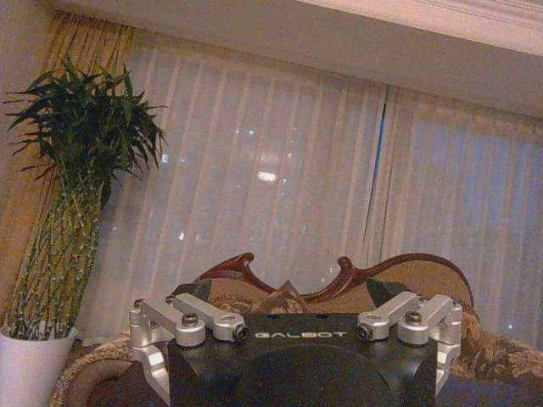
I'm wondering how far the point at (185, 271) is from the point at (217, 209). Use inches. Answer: Around 20.6 in, point to point.
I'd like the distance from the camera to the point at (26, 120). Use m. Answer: Approximately 2.266 m.
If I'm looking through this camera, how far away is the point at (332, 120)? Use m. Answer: 2.672 m from the camera.
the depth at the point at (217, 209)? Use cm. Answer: 255.9 cm, roughly.
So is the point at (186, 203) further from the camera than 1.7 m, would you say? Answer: yes
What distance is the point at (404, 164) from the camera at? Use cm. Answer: It's 272.3 cm away.
